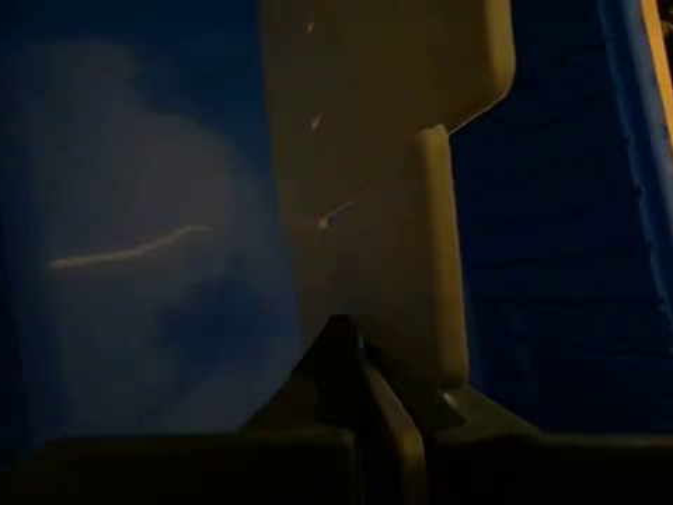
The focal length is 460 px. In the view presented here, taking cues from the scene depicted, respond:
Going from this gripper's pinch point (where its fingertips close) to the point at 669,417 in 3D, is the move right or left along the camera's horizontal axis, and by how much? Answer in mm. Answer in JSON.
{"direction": "right", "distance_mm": 190}

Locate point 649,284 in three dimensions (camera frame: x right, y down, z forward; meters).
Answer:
(0.185, 0.019, 0.274)

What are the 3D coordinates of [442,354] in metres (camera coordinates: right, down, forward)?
(0.017, 0.016, 0.074)

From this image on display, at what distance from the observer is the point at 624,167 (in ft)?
0.905

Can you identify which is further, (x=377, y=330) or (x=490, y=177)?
(x=490, y=177)

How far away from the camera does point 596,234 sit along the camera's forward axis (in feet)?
0.977

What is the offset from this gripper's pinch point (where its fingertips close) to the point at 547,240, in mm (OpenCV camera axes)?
(145, -28, 223)

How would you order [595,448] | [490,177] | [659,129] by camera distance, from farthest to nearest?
[490,177] > [659,129] > [595,448]

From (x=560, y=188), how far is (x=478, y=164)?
7.9cm

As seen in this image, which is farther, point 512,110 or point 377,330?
point 512,110

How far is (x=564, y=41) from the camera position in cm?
29.7

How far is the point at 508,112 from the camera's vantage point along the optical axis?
0.346m

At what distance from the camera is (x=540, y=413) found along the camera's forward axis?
0.358 metres

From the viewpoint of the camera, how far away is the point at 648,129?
271 millimetres

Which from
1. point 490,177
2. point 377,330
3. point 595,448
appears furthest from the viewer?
point 490,177

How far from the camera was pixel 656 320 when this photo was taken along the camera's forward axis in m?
0.273

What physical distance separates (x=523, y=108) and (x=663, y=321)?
0.167 metres

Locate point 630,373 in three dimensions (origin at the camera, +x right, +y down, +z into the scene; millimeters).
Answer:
(184, 76, 290)

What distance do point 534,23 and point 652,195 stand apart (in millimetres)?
140

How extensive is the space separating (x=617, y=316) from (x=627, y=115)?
123 millimetres

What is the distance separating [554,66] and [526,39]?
32mm

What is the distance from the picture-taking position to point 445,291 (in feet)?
0.250

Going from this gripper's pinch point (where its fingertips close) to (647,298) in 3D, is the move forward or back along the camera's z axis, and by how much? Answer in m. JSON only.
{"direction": "forward", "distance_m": 0.167}

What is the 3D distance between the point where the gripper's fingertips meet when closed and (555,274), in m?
0.266

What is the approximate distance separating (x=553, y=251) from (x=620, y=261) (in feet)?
0.156

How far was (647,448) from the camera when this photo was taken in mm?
36

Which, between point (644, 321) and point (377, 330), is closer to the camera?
point (377, 330)
